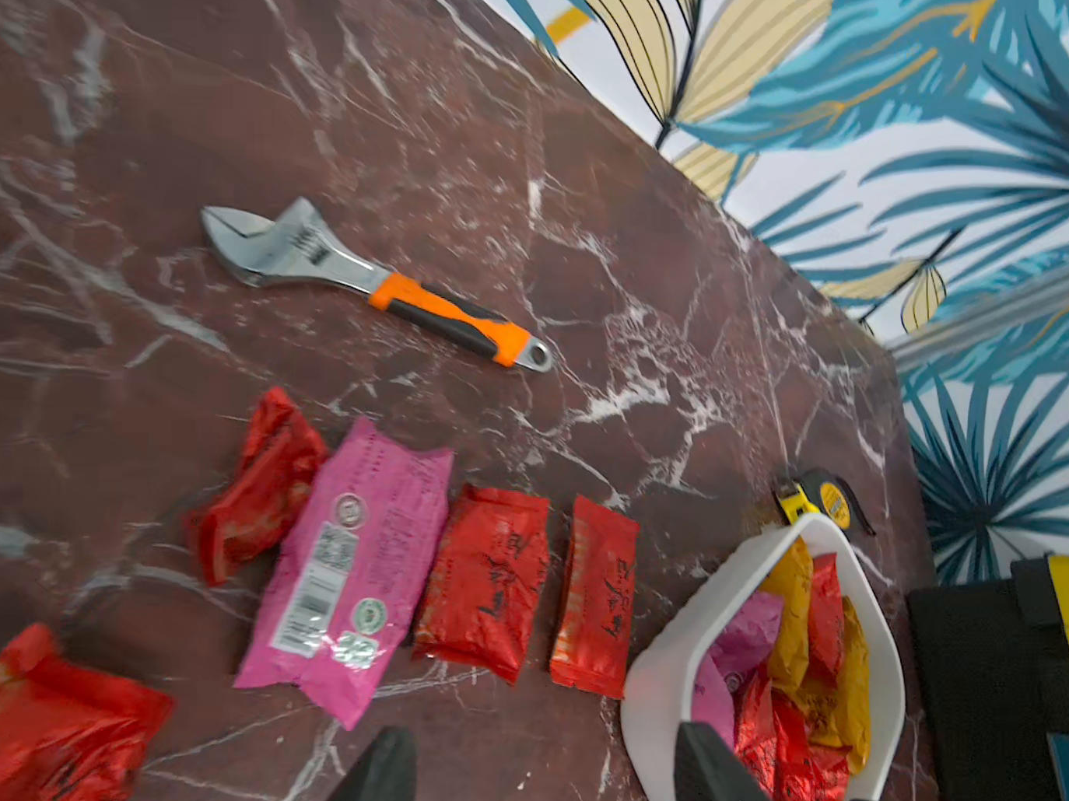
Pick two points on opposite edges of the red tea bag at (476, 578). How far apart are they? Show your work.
Real span ≈ 5.5 cm
Edges: (433, 567), (539, 594)
Span in pixels = √((539 - 433)² + (594 - 567)²) = 109 px
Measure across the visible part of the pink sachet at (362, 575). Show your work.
Real span ≈ 6.2 cm
Edges: (282, 545), (418, 597)
Span in pixels = √((418 - 282)² + (597 - 545)²) = 146 px
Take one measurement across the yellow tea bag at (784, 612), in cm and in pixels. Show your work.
Real span ≈ 9.3 cm
Edges: (781, 692), (787, 550)
Span in pixels = √((787 - 781)² + (692 - 550)²) = 142 px
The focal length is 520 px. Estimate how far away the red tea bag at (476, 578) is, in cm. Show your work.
Depth = focal length · real span / span in pixels = 520 · 5.5 / 109 = 26.2 cm
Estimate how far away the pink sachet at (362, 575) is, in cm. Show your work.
Depth = focal length · real span / span in pixels = 520 · 6.2 / 146 = 22.1 cm
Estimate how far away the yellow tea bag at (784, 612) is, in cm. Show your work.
Depth = focal length · real span / span in pixels = 520 · 9.3 / 142 = 34.1 cm
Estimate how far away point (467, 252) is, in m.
0.353
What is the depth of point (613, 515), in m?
0.351
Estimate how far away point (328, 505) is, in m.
0.228
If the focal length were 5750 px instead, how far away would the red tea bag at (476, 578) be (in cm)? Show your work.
Depth = focal length · real span / span in pixels = 5750 · 5.5 / 109 = 290.1 cm
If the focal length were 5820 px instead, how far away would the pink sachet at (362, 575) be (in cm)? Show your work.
Depth = focal length · real span / span in pixels = 5820 · 6.2 / 146 = 247.2 cm
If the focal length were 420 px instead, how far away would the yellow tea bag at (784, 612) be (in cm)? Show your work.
Depth = focal length · real span / span in pixels = 420 · 9.3 / 142 = 27.5 cm
